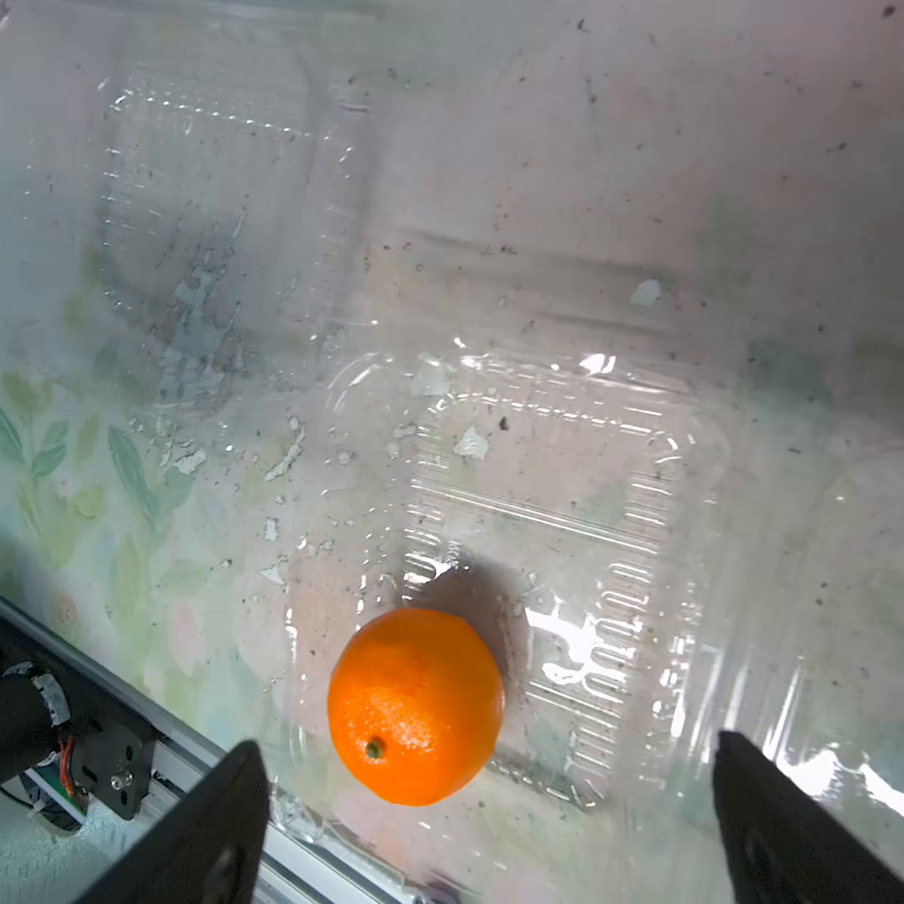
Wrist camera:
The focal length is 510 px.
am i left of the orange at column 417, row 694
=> no
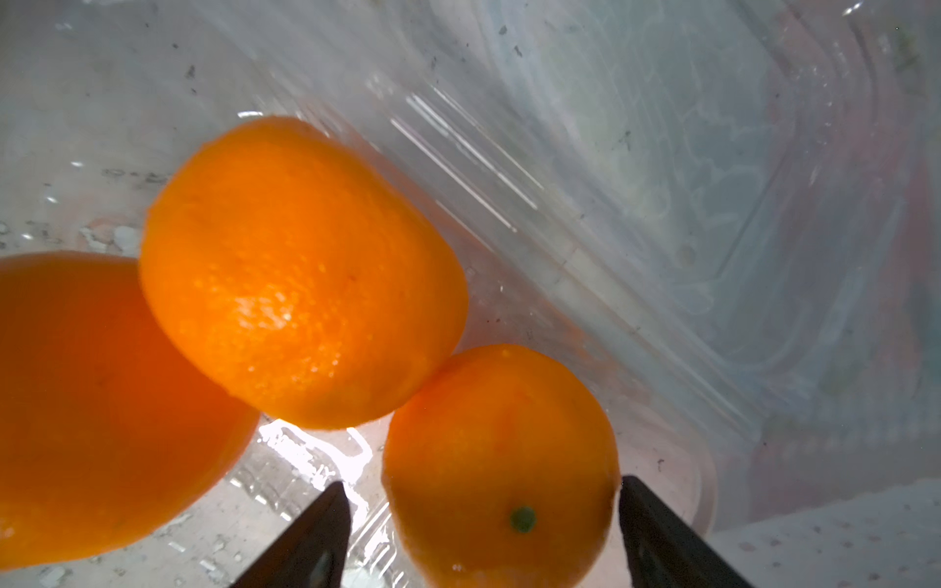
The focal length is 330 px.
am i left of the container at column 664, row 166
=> yes
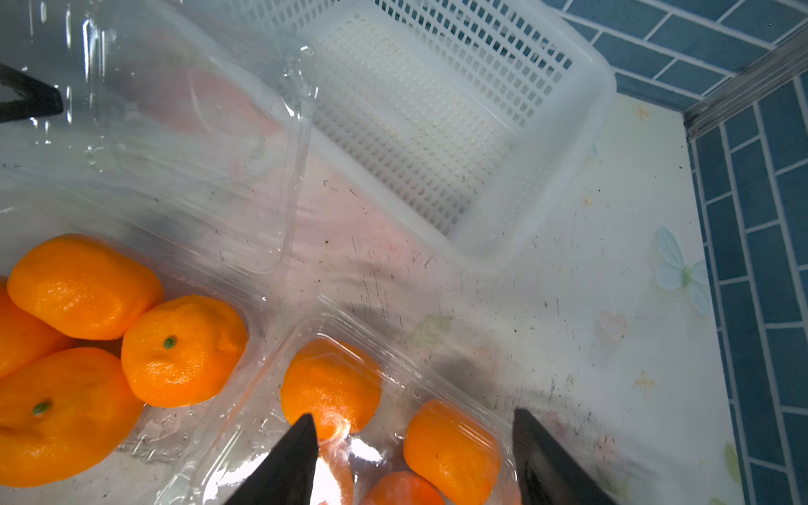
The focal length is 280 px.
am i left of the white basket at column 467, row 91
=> yes
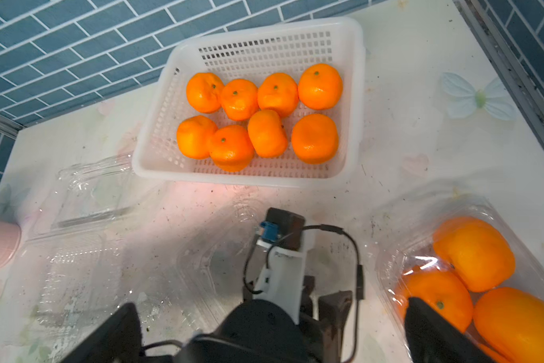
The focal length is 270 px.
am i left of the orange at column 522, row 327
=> yes
